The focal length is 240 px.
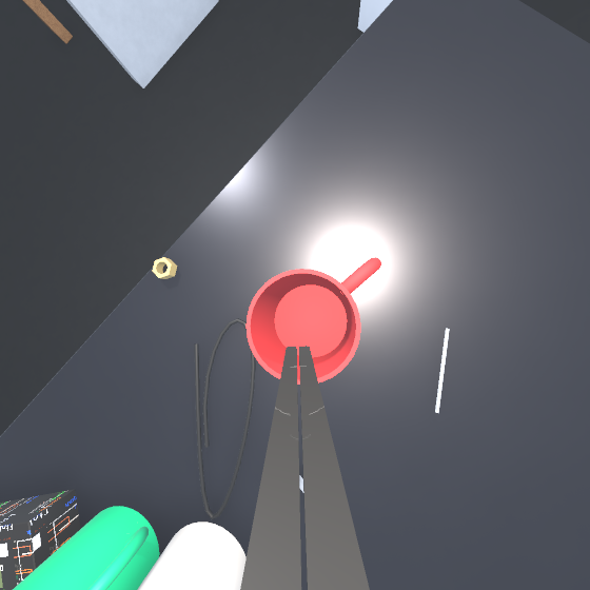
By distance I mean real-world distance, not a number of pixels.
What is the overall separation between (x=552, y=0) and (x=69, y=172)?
2229 millimetres

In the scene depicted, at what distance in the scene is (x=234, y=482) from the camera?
0.759 ft

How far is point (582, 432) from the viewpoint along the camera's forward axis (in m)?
0.199

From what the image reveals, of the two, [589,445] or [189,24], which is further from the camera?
[189,24]

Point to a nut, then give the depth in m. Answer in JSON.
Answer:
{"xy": [160, 268], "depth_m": 0.256}

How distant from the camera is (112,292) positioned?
3.739ft

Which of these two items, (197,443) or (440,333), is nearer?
(440,333)

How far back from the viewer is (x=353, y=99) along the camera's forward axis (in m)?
0.242

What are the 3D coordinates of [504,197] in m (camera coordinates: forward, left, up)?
(0.218, -0.188, 0.088)

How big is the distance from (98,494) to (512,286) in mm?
453

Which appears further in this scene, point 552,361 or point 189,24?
point 189,24

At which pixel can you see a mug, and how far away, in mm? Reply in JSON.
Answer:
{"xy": [307, 319], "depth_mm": 231}

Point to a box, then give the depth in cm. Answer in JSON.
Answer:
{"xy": [34, 532], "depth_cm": 21.9}

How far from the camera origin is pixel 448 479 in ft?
0.690

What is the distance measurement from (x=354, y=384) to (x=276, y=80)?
4.489 ft

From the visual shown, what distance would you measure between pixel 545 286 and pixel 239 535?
359 mm

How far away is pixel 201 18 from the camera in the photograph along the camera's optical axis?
1.152 m

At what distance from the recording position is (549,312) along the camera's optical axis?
0.208 meters

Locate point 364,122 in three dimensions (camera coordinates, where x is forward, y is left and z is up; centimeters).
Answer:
(23.9, -6.8, 17.0)

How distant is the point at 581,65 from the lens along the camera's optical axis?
8.51 inches
